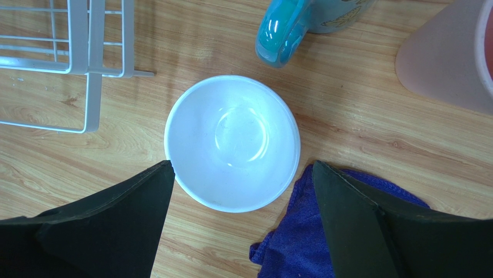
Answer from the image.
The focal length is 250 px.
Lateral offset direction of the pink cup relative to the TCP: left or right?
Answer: right
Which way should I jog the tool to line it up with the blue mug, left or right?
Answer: right
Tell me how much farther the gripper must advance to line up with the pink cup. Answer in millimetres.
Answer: 33
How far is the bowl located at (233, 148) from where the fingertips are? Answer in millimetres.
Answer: 108
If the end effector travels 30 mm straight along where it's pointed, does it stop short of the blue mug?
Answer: Yes
